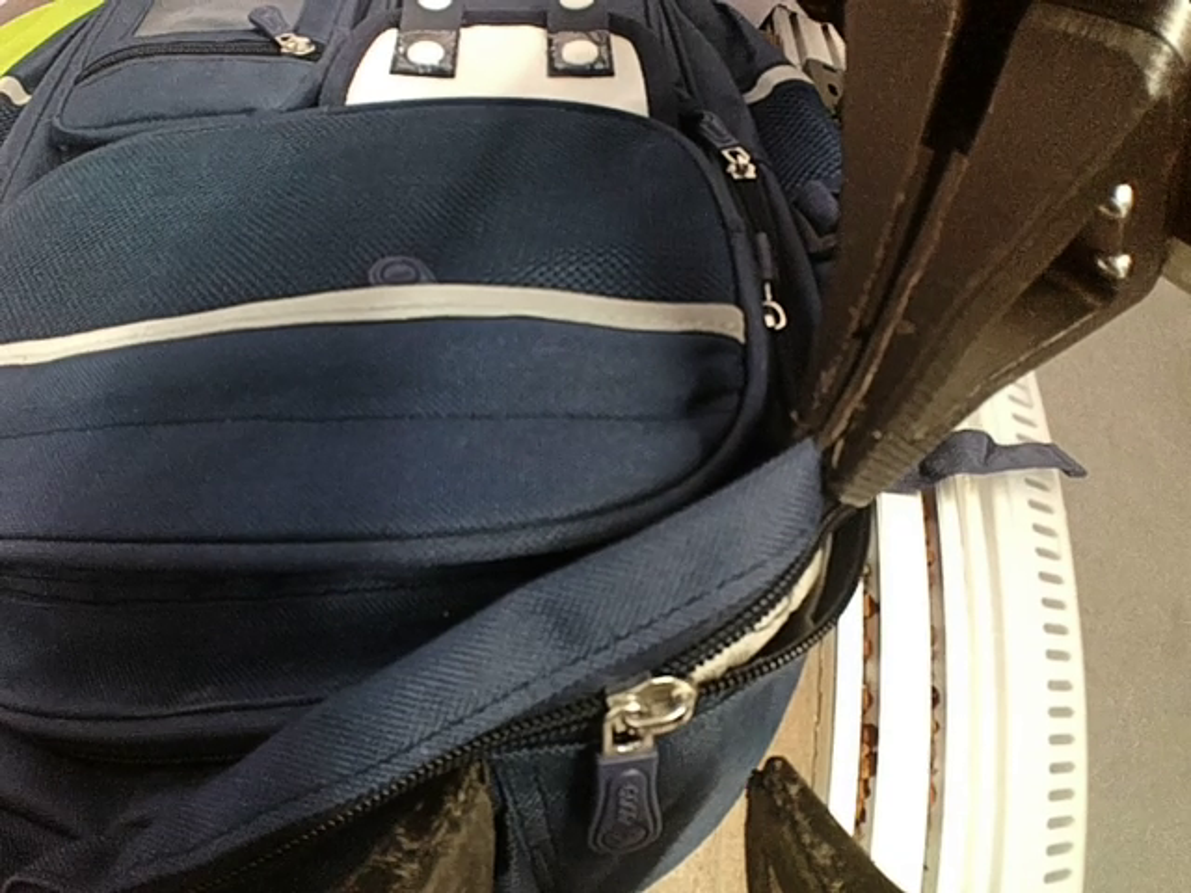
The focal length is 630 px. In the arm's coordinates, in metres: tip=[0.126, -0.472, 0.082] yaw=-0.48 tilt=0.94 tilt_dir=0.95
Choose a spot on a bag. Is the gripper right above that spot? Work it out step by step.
Bag: pixel (432, 553)
Where the gripper would land: (618, 790)
Error right in the image ≈ -0.032 m
Error up in the image ≈ 0.034 m
Image right, in the arm's axes = (cos(yaw), sin(yaw)) = (cos(-0.48), sin(-0.48)) = (0.887, -0.462)
Image up, in the arm's axes = (-sin(yaw), cos(yaw)) = (0.462, 0.887)
Move = error right × image right + error up × image up = -0.032 × (0.887, -0.462) + 0.034 × (0.462, 0.887) = (-0.013, 0.045) m
Target = tip + move = (0.126, -0.472) + (-0.013, 0.045) = (0.113, -0.427) m
Length of the move = √((-0.013)² + 0.045²) = 0.047 m
Lined up (within 0.02 m)? 0.047 ≥ 0.02, so no
